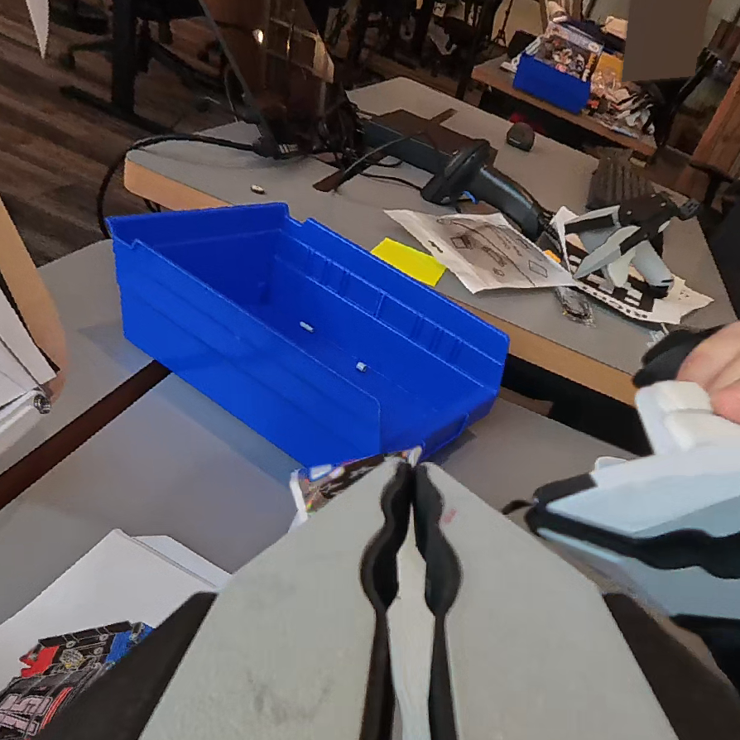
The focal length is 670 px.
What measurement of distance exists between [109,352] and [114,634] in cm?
30.6

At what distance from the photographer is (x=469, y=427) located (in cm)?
67.6

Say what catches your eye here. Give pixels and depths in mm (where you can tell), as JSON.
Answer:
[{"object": "blue bin", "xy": [309, 329]}, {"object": "grey table", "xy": [171, 477], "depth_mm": 494}]

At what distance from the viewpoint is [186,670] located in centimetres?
7.8

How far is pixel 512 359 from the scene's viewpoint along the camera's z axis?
0.752 m

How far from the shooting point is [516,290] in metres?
0.802

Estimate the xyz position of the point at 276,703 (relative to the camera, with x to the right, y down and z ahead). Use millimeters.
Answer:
(-11, 39, 72)

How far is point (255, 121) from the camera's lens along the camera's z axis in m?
0.890

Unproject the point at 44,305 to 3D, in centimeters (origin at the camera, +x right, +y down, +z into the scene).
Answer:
(-20.4, -3.2, 45.8)

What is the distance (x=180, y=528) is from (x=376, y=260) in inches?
13.69

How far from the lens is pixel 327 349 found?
72.5cm

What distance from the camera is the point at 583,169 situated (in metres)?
1.566

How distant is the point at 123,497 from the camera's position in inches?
18.22
